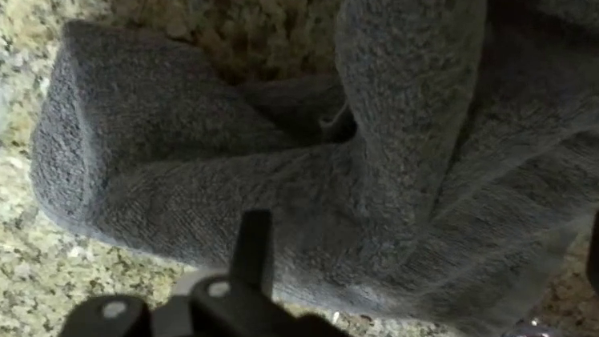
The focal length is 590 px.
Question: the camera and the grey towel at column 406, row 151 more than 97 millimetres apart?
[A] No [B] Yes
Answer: B

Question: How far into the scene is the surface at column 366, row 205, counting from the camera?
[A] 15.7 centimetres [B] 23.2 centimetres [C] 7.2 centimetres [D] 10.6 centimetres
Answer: B

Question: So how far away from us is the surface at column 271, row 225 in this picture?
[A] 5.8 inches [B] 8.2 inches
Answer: A

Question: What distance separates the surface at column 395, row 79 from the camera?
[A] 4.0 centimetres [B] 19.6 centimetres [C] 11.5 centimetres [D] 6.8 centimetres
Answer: B

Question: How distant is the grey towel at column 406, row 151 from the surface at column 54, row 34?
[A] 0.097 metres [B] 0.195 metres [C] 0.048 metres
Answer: B

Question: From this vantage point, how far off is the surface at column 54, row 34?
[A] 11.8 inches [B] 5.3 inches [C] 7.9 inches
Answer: A

